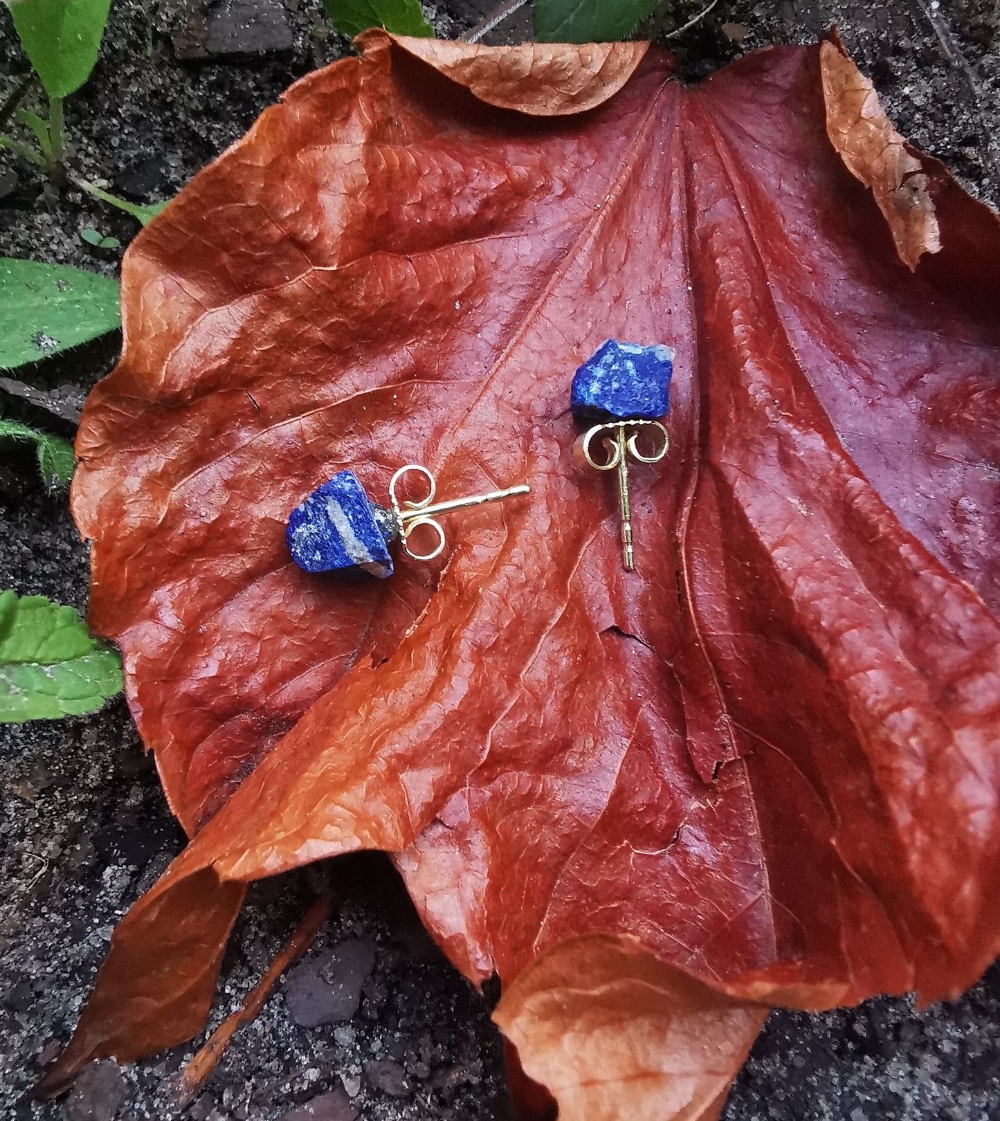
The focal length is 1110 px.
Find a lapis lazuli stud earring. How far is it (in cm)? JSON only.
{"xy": [368, 524], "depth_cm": 7.3}
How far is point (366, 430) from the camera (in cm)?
7.6
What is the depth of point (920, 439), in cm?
7.6
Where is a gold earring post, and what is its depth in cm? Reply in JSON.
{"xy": [620, 464], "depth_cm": 7.7}
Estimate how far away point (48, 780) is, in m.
0.082
